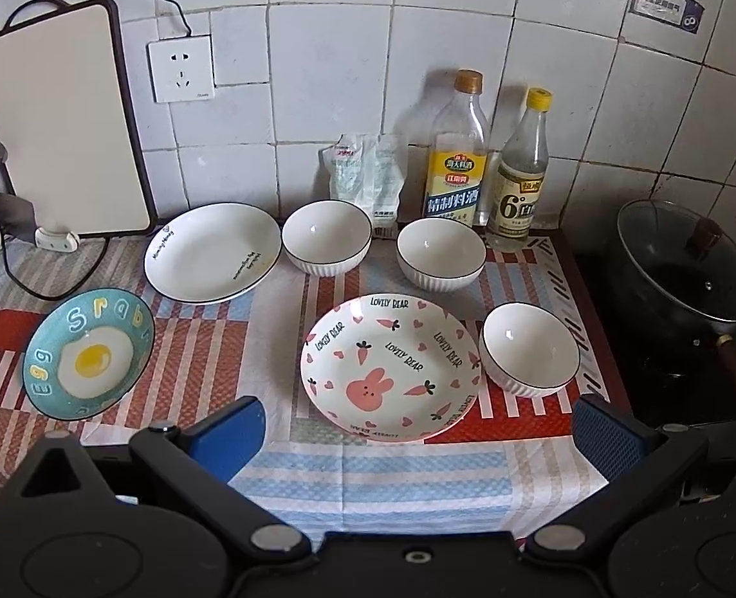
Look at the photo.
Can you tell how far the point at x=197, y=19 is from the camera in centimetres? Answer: around 49.8 cm
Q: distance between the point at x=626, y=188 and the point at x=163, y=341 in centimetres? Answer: around 72.1 cm
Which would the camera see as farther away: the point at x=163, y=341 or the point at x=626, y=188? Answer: the point at x=626, y=188
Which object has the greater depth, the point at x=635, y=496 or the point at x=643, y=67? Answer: the point at x=643, y=67
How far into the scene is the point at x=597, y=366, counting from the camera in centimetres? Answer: around 55.3 cm
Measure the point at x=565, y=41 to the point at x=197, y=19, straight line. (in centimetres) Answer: around 46.8 cm
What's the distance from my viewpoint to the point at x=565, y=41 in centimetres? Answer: around 51.4 cm
